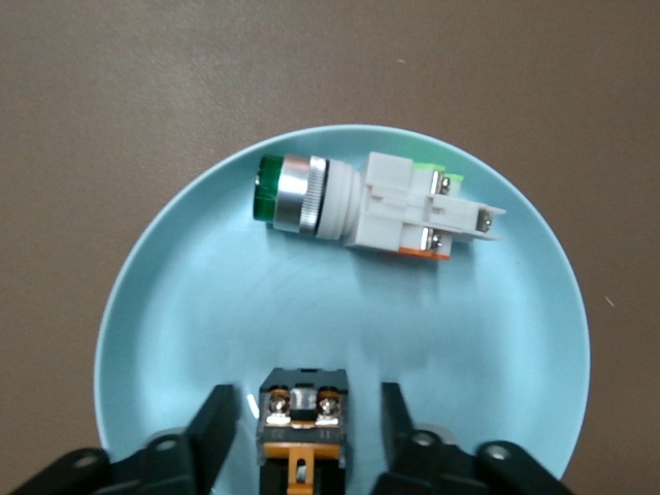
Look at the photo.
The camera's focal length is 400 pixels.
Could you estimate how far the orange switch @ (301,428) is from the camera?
5.0 inches
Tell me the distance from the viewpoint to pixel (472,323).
6.5 inches
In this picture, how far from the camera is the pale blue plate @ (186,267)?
6.0 inches
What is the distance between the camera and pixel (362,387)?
6.4 inches
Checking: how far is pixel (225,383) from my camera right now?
6.2 inches
